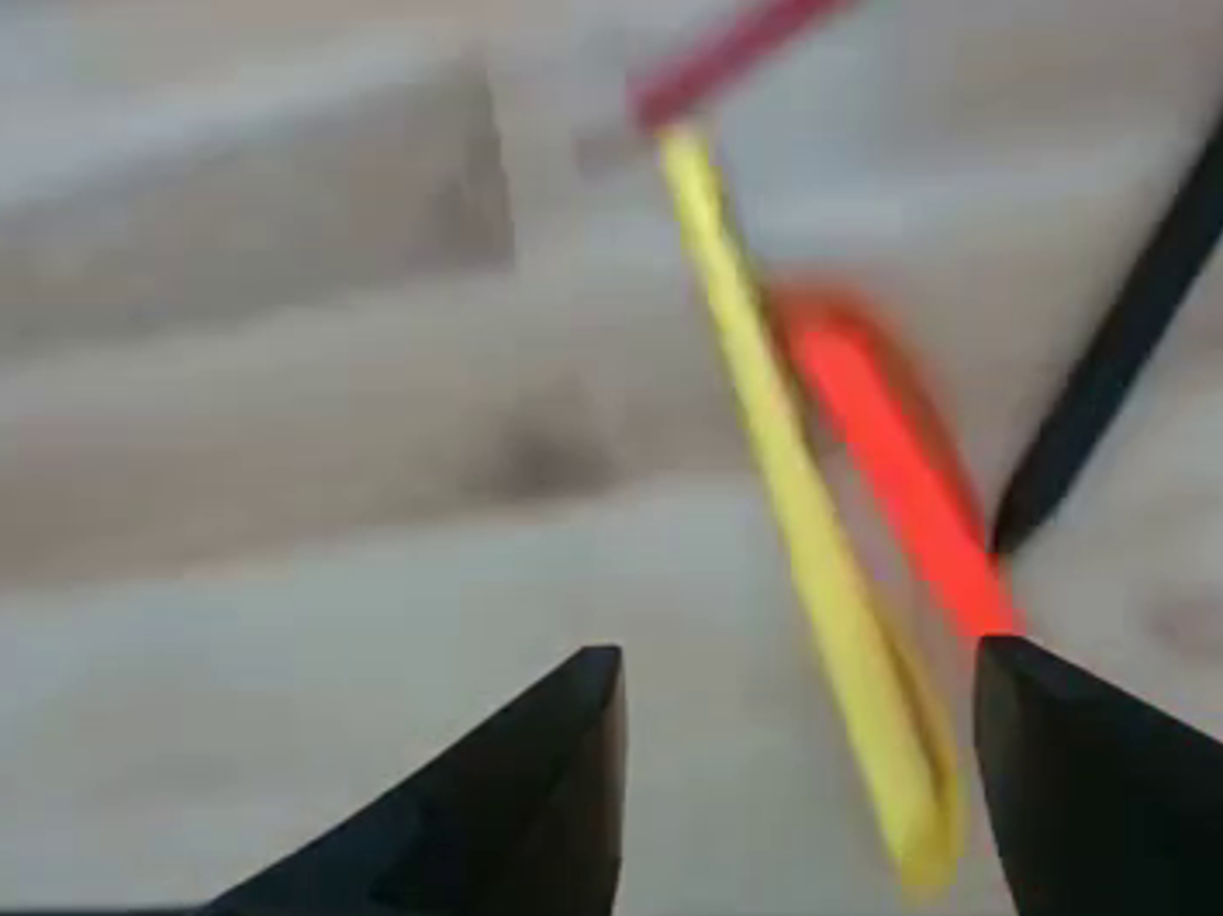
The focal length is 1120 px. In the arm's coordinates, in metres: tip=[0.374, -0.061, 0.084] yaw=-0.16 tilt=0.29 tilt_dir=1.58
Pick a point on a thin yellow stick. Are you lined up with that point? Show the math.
Thin yellow stick: at (803, 537)
Spot straight below the gripper: (777, 572)
Error right in the picture ≈ 0.005 m
Error up in the picture ≈ 0.006 m
Picture right, in the arm's axes = (cos(yaw), sin(yaw)) = (cos(-0.16), sin(-0.16)) = (0.987, -0.159)
Picture up, in the arm's axes = (-sin(yaw), cos(yaw)) = (0.159, 0.987)
Move = error right * picture right + error up * picture up = 0.005 * (0.987, -0.159) + 0.006 * (0.159, 0.987) = (0.006, 0.005) m
Target = tip + move = (0.374, -0.061) + (0.006, 0.005) = (0.380, -0.056) m
Distance to move = sqrt(0.006^2 + 0.005^2) = 0.008 m
Lined up (within 0.02 m)? 0.008 < 0.02, so yes
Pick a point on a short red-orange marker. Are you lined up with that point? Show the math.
Short red-orange marker: at (896, 475)
Spot straight below the gripper: (777, 572)
Error right in the picture ≈ 0.022 m
Error up in the picture ≈ 0.017 m
Picture right, in the arm's axes = (cos(yaw), sin(yaw)) = (cos(-0.16), sin(-0.16)) = (0.987, -0.159)
Picture up, in the arm's axes = (-sin(yaw), cos(yaw)) = (0.159, 0.987)
Move = error right * picture right + error up * picture up = 0.022 * (0.987, -0.159) + 0.017 * (0.159, 0.987) = (0.024, 0.013) m
Target = tip + move = (0.374, -0.061) + (0.024, 0.013) = (0.398, -0.048) m
Distance to move = sqrt(0.024^2 + 0.013^2) = 0.027 m
Lined up (within 0.02 m)? 0.027 >= 0.02, so no
